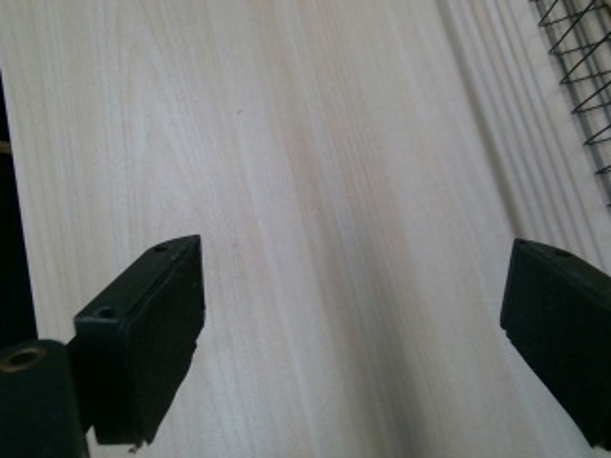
closest to cam between the spot at pixel (35, 60) and the spot at pixel (304, 373)? -> spot at pixel (304, 373)
Which object has the greater depth, the spot at pixel (73, 111) or the spot at pixel (105, 342)? -> spot at pixel (73, 111)
Which object lies further away from the lens, the spot at pixel (12, 130) or the spot at pixel (126, 327)? -> spot at pixel (12, 130)
